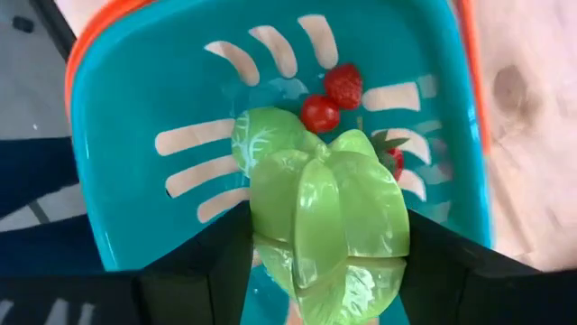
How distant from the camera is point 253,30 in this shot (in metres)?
0.15

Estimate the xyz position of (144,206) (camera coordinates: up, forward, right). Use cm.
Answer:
(-2.3, 15.6, -8.0)

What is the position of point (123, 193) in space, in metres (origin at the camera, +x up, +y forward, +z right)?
(-0.015, 0.145, -0.085)

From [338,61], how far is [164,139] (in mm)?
113

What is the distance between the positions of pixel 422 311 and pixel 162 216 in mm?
143

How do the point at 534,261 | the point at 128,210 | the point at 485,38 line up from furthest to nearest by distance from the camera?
the point at 534,261 → the point at 485,38 → the point at 128,210

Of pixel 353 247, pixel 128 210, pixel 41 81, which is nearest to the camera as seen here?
pixel 353 247

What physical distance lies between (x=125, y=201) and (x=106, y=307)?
0.12 m

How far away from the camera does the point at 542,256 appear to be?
18.8cm

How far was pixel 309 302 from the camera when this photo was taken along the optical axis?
85 mm

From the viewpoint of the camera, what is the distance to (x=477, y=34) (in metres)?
0.17

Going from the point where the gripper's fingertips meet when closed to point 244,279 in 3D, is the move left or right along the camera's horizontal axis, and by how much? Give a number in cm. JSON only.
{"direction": "left", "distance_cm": 2.5}

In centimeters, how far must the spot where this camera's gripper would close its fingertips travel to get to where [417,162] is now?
8.3

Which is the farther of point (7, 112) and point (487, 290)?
point (7, 112)

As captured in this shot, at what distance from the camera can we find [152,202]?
16.2 centimetres

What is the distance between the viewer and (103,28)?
0.409 ft

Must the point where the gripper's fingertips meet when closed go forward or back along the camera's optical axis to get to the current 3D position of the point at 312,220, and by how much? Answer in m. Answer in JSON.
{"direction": "back", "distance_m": 0.026}

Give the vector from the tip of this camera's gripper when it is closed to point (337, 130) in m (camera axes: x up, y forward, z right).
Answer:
(0.039, 0.080, 0.018)

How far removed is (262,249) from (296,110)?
4.43 inches

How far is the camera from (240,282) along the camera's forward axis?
0.08m

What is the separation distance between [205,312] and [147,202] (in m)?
0.12

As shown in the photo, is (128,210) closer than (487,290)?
No

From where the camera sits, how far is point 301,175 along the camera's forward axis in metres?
0.09

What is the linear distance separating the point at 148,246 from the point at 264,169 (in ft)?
0.33

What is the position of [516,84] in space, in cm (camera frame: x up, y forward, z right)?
(4.6, 16.8, 12.9)

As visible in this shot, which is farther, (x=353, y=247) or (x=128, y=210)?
(x=128, y=210)

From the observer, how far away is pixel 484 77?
0.17m
